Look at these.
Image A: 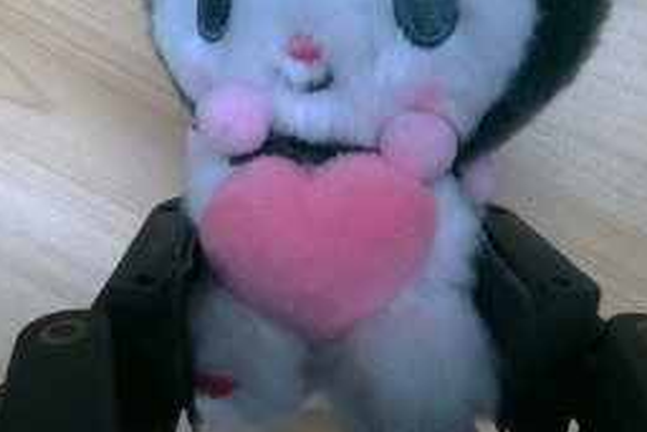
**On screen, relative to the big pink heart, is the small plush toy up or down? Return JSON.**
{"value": "up"}

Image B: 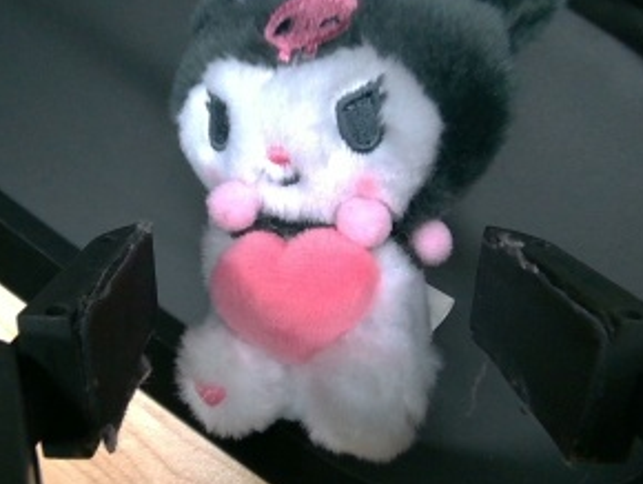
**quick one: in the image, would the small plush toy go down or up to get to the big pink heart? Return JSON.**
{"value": "down"}

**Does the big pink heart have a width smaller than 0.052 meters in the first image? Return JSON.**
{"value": true}

